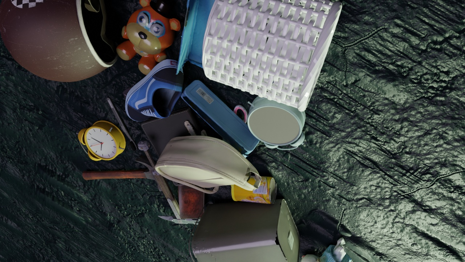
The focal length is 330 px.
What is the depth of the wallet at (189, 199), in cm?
91.9
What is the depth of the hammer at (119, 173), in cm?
102.1
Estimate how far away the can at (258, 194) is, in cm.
84.0
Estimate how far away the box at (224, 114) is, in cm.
77.0
